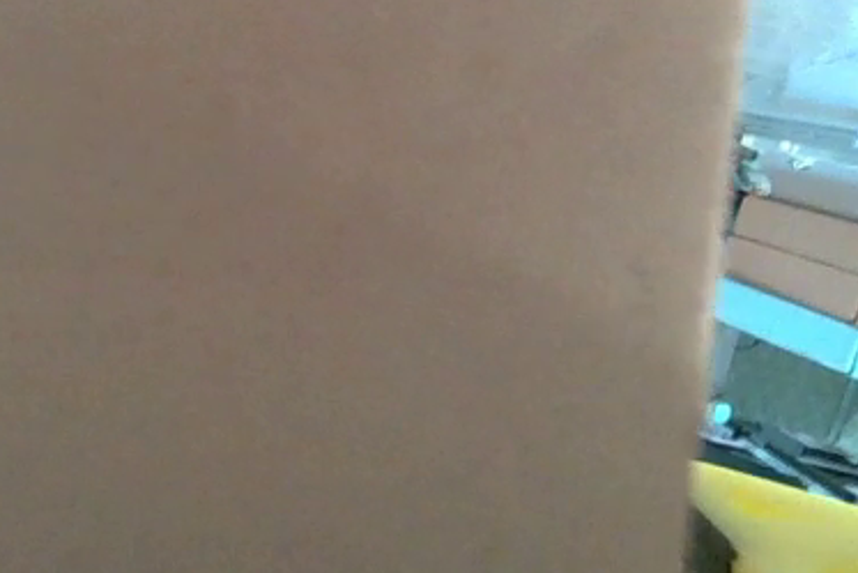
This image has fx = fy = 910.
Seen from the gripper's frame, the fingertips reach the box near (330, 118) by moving 0.1 cm left, 5.1 cm up and 1.9 cm back.
